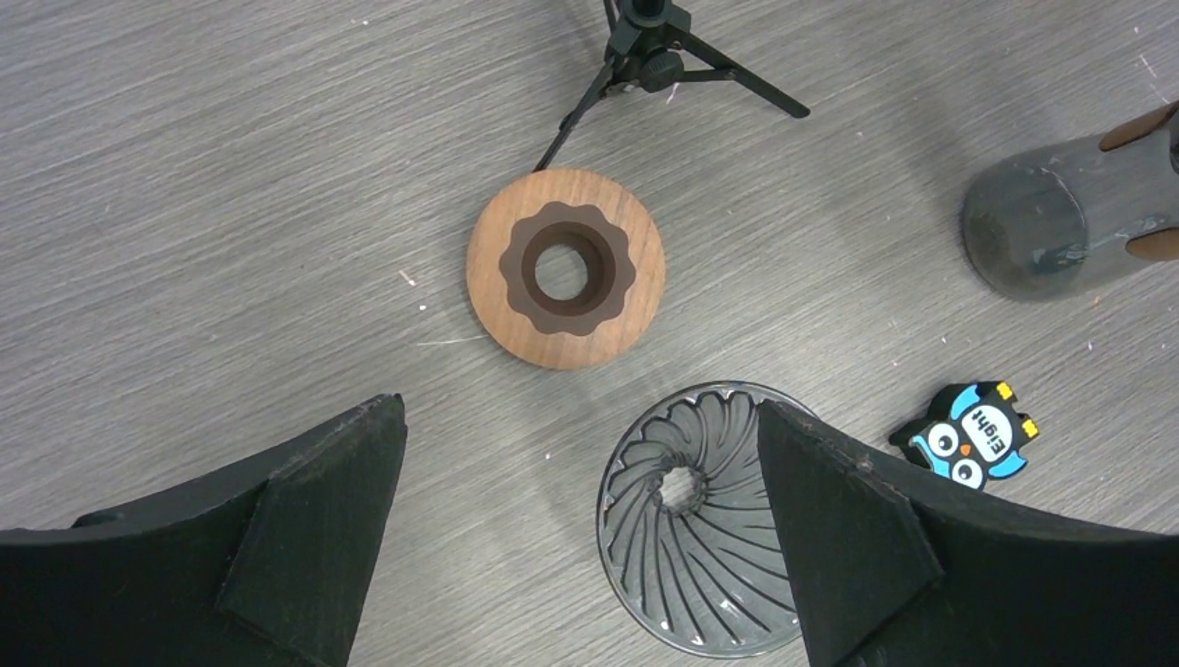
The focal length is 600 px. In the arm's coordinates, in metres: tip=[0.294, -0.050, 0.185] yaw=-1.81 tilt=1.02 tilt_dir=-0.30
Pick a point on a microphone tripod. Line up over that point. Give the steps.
Microphone tripod: at (640, 38)
Spot straight below the gripper: (553, 416)
Gap right in the picture ≈ 0.036 m
Gap up in the picture ≈ 0.170 m
Picture right, in the arm's axes = (cos(yaw), sin(yaw)) = (cos(-1.81), sin(-1.81)) = (-0.237, -0.972)
Picture up, in the arm's axes = (-sin(yaw), cos(yaw)) = (0.972, -0.237)
Move = gap right · picture right + gap up · picture up = 0.036 · (-0.237, -0.972) + 0.170 · (0.972, -0.237) = (0.157, -0.075) m
Goal = tip + move = (0.294, -0.050) + (0.157, -0.075) = (0.451, -0.125) m
Length of the move = √(0.157² + (-0.075)²) = 0.174 m
Lined up before the move (within 0.02 m)? 0.174 ≥ 0.02, so no
